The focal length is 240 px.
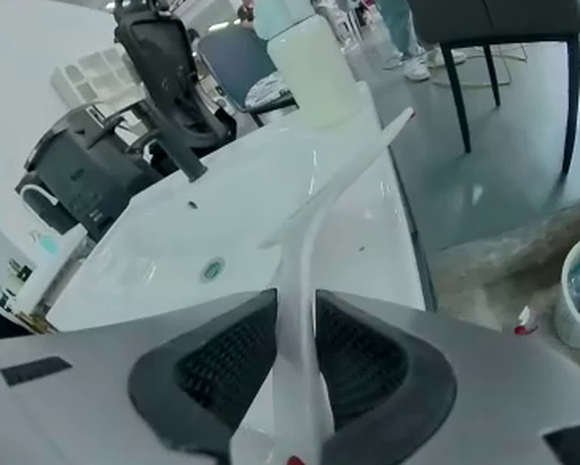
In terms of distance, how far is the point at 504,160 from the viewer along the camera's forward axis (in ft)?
1.94

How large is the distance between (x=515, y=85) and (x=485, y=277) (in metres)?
0.88

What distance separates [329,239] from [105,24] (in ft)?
14.12

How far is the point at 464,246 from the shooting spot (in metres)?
0.56

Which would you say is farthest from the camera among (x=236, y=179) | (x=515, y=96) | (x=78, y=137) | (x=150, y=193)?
(x=78, y=137)

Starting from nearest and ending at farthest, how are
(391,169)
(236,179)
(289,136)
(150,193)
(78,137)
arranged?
(391,169) → (289,136) → (236,179) → (150,193) → (78,137)

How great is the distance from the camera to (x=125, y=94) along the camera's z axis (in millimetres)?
2381

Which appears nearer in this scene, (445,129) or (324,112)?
(324,112)

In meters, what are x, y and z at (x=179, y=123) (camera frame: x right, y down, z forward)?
(-0.473, -0.438, 0.892)

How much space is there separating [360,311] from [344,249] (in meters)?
0.07

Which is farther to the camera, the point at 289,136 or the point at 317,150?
the point at 289,136

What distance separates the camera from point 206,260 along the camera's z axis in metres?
0.47

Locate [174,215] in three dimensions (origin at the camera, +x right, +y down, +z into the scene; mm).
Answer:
(-234, -27, 467)

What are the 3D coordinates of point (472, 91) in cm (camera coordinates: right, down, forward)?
(87.9, -62.7, 84.2)

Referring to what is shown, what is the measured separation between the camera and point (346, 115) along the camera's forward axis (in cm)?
27.9

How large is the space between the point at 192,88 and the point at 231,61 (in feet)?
0.74

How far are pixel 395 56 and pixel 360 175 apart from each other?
7.076 ft

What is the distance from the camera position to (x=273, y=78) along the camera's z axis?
100.0 centimetres

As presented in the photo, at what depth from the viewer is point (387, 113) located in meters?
1.11

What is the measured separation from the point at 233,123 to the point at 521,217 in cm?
119.7

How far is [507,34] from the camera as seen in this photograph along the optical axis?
281 mm

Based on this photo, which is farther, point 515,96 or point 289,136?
point 515,96

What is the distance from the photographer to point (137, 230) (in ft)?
1.73
